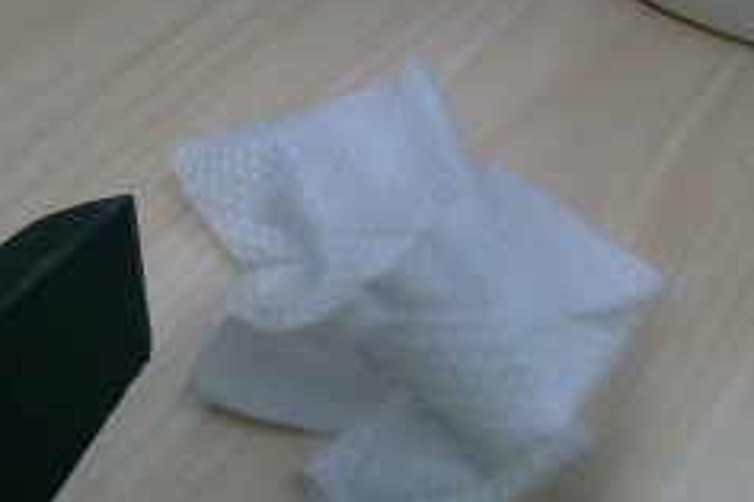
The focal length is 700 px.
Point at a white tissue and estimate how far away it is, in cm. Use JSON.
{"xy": [436, 308], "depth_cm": 12.5}
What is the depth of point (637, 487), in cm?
14.5
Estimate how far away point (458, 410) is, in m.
0.13
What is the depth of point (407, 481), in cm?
13.8
